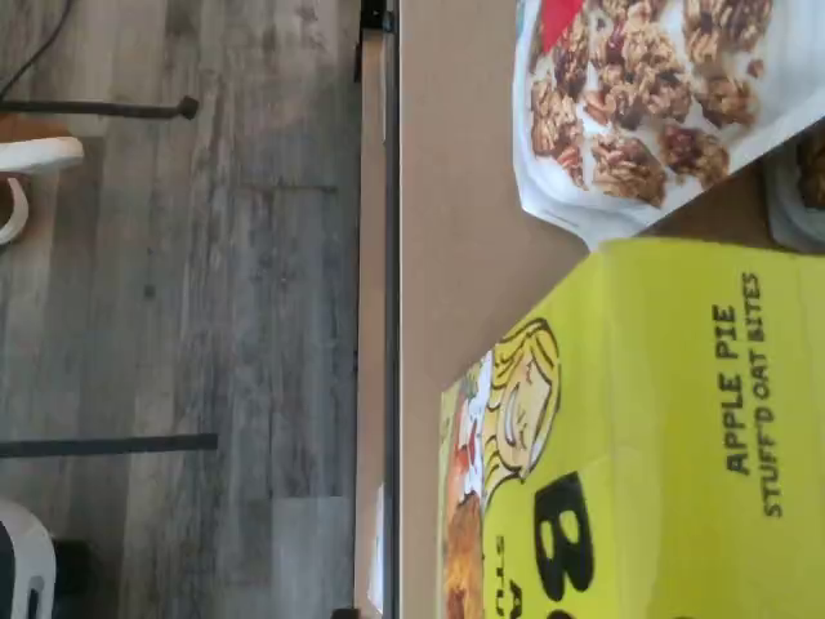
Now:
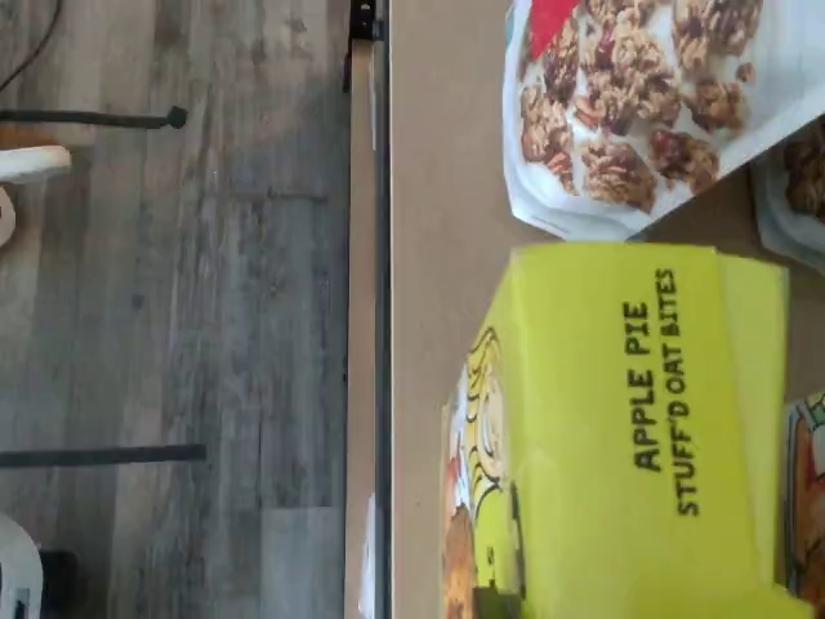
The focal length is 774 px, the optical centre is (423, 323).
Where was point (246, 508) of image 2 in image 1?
[257, 498]
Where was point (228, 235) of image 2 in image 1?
[239, 226]
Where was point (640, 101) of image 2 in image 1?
[650, 96]
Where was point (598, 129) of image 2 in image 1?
[608, 124]
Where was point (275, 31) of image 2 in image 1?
[285, 20]
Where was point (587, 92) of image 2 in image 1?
[597, 86]
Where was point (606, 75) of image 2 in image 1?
[616, 70]
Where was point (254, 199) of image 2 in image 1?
[265, 189]
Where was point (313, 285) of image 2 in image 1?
[324, 276]
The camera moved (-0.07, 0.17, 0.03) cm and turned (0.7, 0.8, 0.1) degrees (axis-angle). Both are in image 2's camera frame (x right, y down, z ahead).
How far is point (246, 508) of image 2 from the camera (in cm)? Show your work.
Same point in image 1: (257, 498)
Lens distortion: small
With the camera's turn undone = (257, 498) rotated by (-0.7, -0.8, -0.1) degrees = (245, 509)
Shift in x = 245 - 246 = -1 px, too small to triangulate
Depth by eye ≈ 95.5 cm
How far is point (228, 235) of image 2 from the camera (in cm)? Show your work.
Same point in image 1: (239, 226)
Lens distortion: small
With the camera's turn undone = (239, 226) rotated by (-0.7, -0.8, -0.1) degrees = (228, 236)
Shift in y = 236 - 235 = 1 px, too small to triangulate
Depth by eye ≈ 106.1 cm
